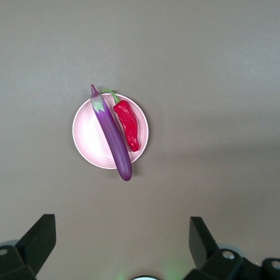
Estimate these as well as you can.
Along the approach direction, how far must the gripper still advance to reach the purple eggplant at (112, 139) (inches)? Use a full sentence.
Counting only the direction the gripper points, the purple eggplant at (112, 139) is ahead of the jaw tips by 15.7 in.
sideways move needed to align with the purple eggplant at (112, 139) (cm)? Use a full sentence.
The off-center distance of the purple eggplant at (112, 139) from the gripper centerline is 5.0 cm to the left.
